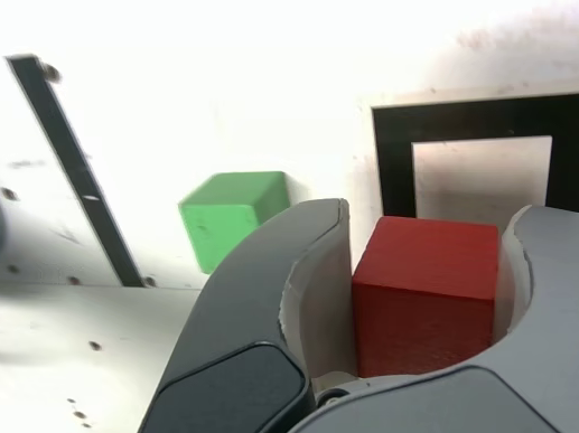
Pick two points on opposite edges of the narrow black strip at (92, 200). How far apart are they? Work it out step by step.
Physical size ≈ 14.8 cm
Edge pixels: (20, 56), (135, 285)
Apparent size = √((135 − 20)² + (285 − 56)²) = 256 px
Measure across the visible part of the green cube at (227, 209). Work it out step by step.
Physical size ≈ 5.4 cm
Edge pixels: (190, 241), (272, 171)
Apparent size = √((272 − 190)² + (241 − 171)²) = 108 px
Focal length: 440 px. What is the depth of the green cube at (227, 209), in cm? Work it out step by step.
Depth = focal length × physical size ÷ apparent size = 440 × 5.4 ÷ 108 = 22.0 cm
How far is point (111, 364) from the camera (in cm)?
35.8
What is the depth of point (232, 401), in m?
0.066
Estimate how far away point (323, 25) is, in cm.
18.8
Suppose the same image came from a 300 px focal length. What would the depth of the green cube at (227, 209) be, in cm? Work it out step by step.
Depth = focal length × physical size ÷ apparent size = 300 × 5.4 ÷ 108 = 15.0 cm
